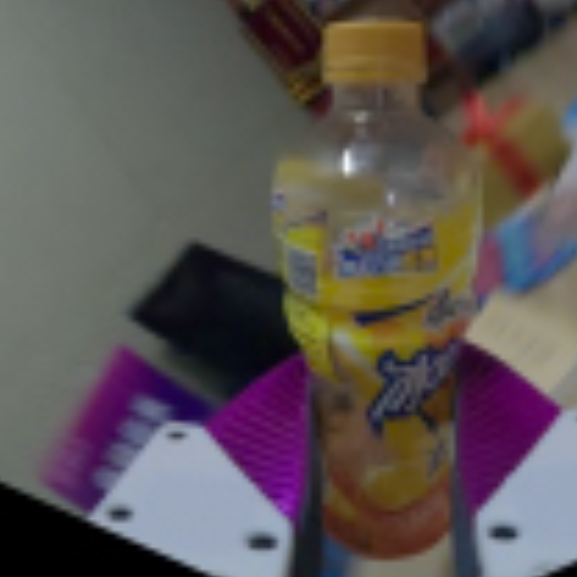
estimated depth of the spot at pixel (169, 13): 2.2m
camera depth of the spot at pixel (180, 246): 1.8m
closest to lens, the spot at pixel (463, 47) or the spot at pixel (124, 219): The spot at pixel (124, 219)
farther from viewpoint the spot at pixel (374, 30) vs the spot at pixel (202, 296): The spot at pixel (202, 296)
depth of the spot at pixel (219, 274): 1.4m
